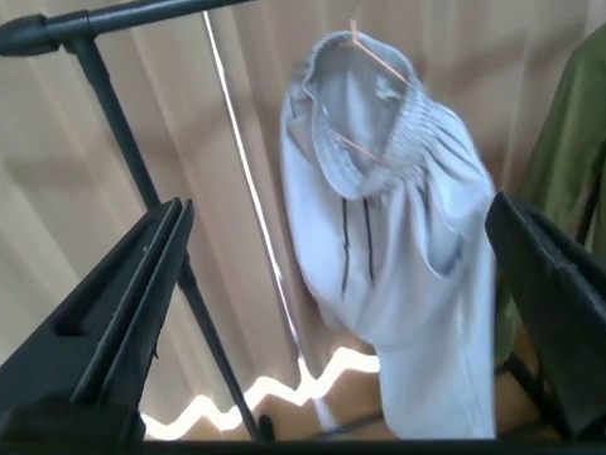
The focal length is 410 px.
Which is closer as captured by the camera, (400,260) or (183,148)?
(400,260)

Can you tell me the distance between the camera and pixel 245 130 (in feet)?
2.39

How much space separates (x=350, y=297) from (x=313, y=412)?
2.531 ft

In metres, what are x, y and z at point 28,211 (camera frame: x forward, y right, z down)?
(0.705, -0.472, -0.027)

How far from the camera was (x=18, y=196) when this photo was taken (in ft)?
2.25

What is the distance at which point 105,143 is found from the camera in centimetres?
67.0

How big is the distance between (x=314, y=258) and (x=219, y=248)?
37.8cm

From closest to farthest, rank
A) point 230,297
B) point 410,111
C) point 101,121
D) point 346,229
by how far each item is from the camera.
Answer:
1. point 410,111
2. point 346,229
3. point 101,121
4. point 230,297

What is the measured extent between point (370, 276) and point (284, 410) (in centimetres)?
84.0

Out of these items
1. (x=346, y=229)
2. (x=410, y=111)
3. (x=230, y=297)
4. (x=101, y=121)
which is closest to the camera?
(x=410, y=111)

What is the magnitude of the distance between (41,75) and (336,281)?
514 mm

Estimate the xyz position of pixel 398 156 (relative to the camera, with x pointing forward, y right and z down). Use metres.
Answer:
(0.368, 0.086, -0.064)

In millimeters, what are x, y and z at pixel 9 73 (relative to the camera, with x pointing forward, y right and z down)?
(577, -414, -217)

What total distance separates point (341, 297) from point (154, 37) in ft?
1.54

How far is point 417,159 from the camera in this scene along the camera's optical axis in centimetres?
36.7

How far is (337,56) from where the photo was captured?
1.312ft

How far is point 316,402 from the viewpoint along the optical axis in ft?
3.95

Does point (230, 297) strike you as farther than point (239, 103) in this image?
Yes

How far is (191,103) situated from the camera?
2.199 ft

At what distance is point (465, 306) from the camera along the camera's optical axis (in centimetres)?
43.9

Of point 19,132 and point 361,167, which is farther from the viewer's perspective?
point 19,132

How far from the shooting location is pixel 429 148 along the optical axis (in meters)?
0.36

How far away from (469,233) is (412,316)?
0.15m
